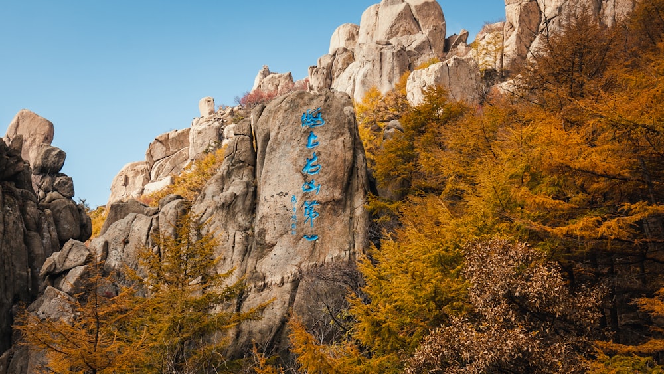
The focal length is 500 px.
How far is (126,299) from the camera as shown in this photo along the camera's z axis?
34.3 ft

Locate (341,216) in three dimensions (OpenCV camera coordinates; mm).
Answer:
(320, 992, 16594)

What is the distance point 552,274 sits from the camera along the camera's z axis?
7684 mm

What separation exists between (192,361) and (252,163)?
10080mm

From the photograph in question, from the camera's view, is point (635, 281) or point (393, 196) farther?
point (393, 196)

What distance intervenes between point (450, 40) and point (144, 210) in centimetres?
2869

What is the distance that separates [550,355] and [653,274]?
3140 mm

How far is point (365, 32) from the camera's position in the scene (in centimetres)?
4278

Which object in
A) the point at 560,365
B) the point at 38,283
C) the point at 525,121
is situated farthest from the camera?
the point at 38,283

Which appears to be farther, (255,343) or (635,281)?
(255,343)

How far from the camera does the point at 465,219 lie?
31.2 ft

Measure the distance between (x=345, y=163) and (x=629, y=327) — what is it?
1008 centimetres

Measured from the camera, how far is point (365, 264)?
10.2 m

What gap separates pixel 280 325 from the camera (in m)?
14.5

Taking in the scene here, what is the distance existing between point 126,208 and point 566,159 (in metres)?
18.0

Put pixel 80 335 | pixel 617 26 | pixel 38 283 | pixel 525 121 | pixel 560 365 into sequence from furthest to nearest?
pixel 38 283 > pixel 617 26 > pixel 525 121 > pixel 80 335 > pixel 560 365

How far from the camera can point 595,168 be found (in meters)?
8.06

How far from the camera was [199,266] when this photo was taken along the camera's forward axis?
11094 millimetres

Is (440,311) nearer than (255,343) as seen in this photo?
Yes

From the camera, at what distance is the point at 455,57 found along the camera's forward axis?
2798cm

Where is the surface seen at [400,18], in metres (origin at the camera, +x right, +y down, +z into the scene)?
(5.50, -13.57, 40.38)

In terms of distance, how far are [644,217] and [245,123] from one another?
14678 mm

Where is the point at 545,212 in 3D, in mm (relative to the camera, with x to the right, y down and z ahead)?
(3801, 461, 8898)
